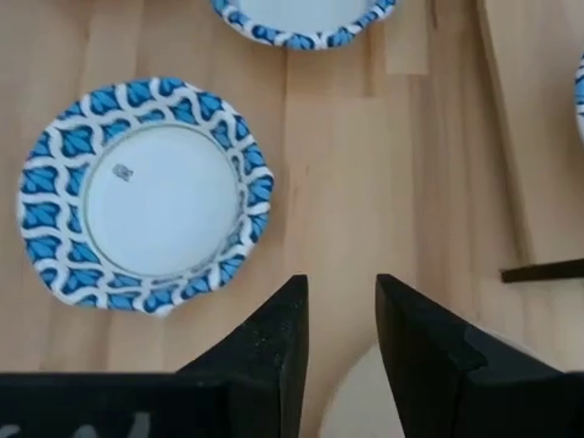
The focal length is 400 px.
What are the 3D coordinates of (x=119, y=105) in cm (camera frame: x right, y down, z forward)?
(-13.8, -9.1, 32.3)

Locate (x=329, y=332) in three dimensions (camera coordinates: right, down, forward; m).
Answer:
(0.030, 0.090, 0.313)

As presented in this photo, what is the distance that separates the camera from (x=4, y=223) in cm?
33.3

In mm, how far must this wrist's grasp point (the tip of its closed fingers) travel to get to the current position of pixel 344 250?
222

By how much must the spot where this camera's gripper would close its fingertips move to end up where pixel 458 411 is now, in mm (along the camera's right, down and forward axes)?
(10, 10, -50)

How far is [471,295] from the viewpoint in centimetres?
32.0

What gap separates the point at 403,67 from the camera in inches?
14.54

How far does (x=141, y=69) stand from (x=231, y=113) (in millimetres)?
118

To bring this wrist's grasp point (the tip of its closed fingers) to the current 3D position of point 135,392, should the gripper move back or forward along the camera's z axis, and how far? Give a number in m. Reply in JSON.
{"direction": "back", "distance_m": 0.074}

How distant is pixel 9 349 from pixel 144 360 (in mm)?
103

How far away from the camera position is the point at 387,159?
0.348m

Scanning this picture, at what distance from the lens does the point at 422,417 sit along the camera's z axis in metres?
0.073

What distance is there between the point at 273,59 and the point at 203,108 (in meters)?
0.095

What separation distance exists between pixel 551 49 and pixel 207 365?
385mm

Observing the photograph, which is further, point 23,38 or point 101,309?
point 23,38

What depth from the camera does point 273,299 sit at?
8.8 cm

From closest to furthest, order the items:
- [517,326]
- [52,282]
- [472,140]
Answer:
[52,282] < [517,326] < [472,140]

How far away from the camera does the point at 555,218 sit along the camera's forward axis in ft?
0.946

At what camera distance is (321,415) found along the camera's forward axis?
11.79 inches

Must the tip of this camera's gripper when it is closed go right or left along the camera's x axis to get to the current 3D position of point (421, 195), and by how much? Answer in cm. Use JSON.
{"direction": "right", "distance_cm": 9.8}

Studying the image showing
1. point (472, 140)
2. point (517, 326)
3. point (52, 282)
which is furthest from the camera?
point (472, 140)

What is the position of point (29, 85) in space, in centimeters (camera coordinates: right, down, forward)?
(-23.4, -11.9, 36.3)

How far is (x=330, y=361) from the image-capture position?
0.308m

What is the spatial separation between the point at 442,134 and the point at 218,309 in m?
0.248

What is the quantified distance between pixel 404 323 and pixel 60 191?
0.312m

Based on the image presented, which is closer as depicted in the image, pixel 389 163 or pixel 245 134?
pixel 245 134

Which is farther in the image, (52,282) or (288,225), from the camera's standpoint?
(288,225)
